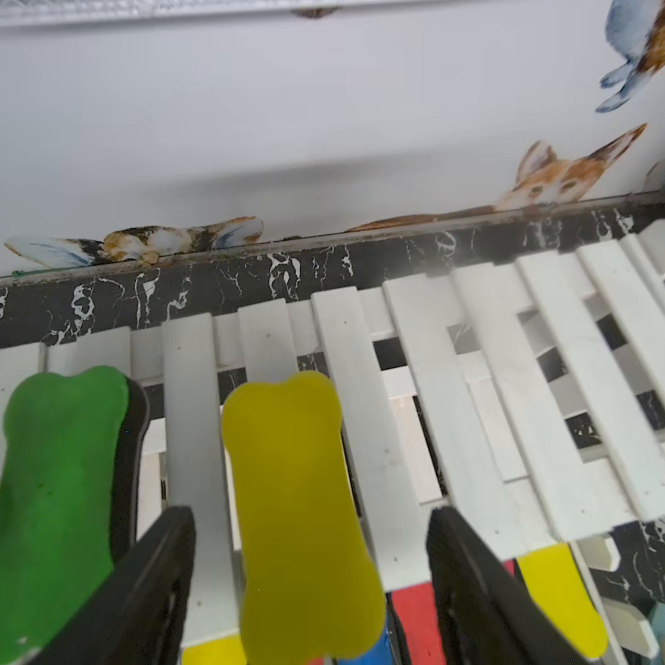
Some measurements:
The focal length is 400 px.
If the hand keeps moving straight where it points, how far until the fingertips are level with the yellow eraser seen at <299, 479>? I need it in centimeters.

1.5 centimeters

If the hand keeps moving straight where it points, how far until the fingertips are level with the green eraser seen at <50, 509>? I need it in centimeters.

1.2 centimeters

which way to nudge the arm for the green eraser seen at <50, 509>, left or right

left

